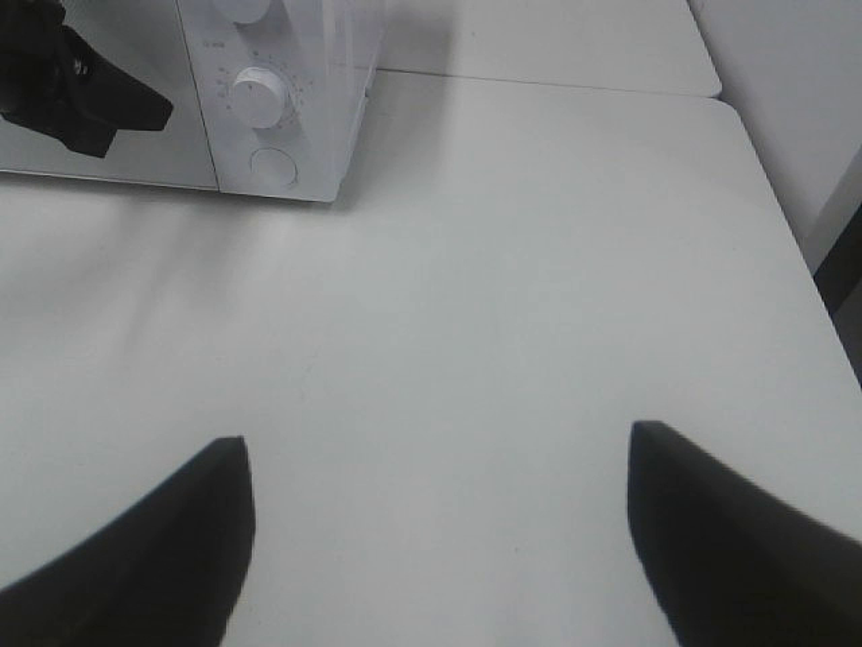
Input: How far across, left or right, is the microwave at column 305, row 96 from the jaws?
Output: Left: 8.3 centimetres.
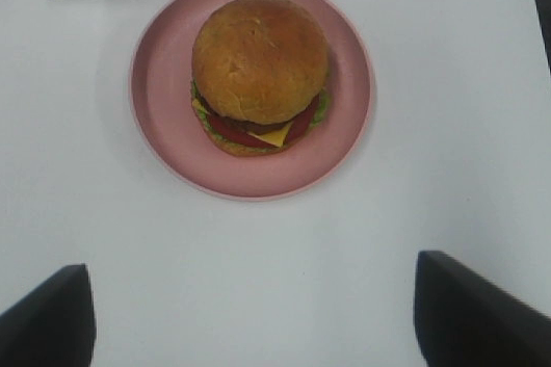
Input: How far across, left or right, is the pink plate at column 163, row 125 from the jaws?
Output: Left: 6.8 centimetres.
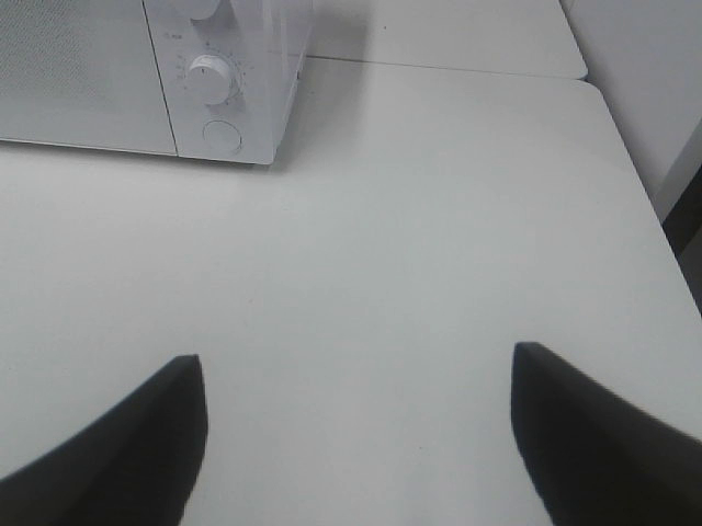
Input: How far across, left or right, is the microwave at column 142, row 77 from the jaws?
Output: Left: 17.5 centimetres.
